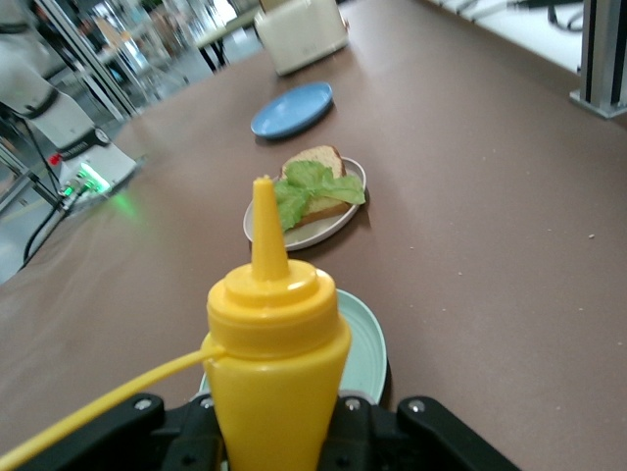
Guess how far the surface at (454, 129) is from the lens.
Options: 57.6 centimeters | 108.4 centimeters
57.6 centimeters
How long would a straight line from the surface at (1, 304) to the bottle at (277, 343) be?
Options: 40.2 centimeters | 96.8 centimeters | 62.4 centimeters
96.8 centimeters
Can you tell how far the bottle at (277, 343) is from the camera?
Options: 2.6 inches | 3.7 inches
3.7 inches
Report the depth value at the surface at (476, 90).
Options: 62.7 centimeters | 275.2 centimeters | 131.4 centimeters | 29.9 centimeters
62.7 centimeters
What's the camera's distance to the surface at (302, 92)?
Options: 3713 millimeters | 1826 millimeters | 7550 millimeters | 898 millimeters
898 millimeters
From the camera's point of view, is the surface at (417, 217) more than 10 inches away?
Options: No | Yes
Yes
